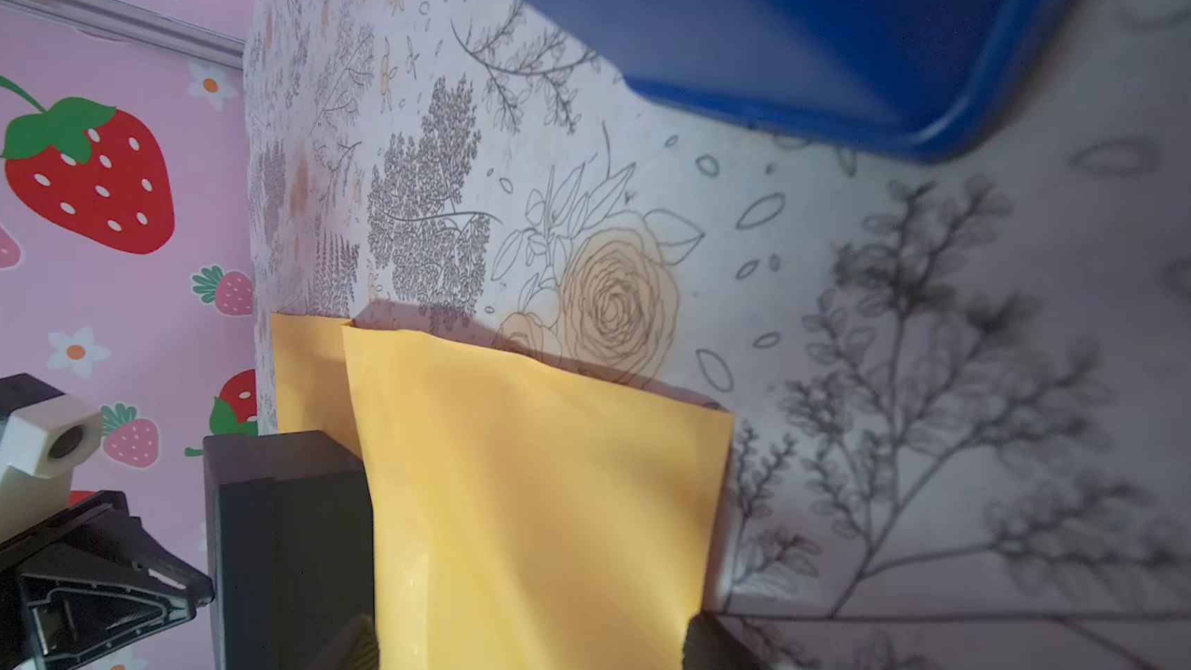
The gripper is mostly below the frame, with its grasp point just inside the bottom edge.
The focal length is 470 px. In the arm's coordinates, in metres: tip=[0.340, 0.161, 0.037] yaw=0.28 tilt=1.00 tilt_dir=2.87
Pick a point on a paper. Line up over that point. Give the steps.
Paper: at (546, 478)
Where the gripper would land: (629, 608)
Gap right in the image ≈ -0.028 m
Gap up in the image ≈ 0.025 m
Image right, in the arm's axes = (cos(yaw), sin(yaw)) = (cos(0.28), sin(0.28)) = (0.961, 0.276)
Image up, in the arm's axes = (-sin(yaw), cos(yaw)) = (-0.276, 0.961)
Move = gap right × image right + gap up × image up = -0.028 × (0.961, 0.276) + 0.025 × (-0.276, 0.961) = (-0.034, 0.016) m
New position = tip + move = (0.340, 0.161) + (-0.034, 0.016) = (0.306, 0.177) m
Length of the move = √((-0.034)² + 0.016²) = 0.038 m
Lined up already (within 0.02 m)? 0.038 ≥ 0.02, so no
